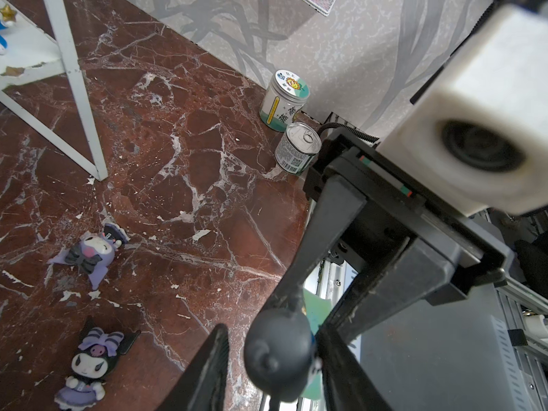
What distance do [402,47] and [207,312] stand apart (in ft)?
2.009

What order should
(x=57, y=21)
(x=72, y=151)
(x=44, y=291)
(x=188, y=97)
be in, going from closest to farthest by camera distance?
(x=57, y=21)
(x=44, y=291)
(x=72, y=151)
(x=188, y=97)

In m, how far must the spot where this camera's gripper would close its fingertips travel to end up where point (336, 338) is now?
0.027

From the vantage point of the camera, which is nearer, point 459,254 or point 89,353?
point 459,254

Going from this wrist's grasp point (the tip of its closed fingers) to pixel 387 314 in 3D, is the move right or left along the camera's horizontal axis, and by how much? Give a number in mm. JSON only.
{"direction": "right", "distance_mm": 49}

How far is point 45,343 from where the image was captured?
8.79 inches

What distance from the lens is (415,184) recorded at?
0.115 metres

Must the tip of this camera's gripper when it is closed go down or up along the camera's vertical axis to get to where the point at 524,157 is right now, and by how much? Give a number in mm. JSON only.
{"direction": "up", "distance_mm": 60}

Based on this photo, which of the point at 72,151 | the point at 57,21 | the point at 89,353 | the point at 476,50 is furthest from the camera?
the point at 72,151

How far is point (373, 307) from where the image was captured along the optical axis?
9.9cm

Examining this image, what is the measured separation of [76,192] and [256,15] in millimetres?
514

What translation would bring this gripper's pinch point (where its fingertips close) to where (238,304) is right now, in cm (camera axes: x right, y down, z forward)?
(-4.6, 7.4, 21.6)

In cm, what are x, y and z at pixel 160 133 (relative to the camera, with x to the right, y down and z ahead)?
(-19.2, -11.4, 38.9)

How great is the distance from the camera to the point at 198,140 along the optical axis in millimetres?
414

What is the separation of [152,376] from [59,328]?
0.103 meters

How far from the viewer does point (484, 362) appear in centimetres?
43.3

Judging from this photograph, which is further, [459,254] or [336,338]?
[459,254]

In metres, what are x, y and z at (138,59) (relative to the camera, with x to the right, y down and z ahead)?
(-0.265, -0.269, 0.451)

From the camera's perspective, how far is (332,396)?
7.7 cm

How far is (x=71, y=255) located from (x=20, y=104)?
0.246m

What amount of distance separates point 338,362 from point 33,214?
1.177ft

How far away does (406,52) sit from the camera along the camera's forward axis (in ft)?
1.654

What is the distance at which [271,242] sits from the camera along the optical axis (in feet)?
1.230

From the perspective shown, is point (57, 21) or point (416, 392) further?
point (416, 392)

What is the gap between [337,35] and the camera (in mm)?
518

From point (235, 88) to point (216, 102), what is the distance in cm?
7.7

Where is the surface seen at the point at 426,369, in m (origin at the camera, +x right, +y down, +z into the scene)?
(0.249, 0.249, 0.376)
